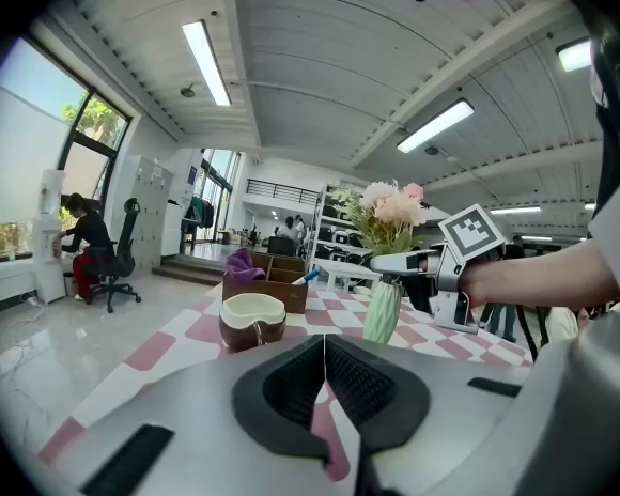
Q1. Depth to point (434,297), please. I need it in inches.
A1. 7.1 in

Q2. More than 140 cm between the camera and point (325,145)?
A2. yep

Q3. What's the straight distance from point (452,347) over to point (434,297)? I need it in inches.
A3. 8.3 in

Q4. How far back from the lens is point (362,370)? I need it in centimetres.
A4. 6.3 cm

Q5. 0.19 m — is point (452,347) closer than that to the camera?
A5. nope

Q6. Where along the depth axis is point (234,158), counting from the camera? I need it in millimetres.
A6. 4702 mm

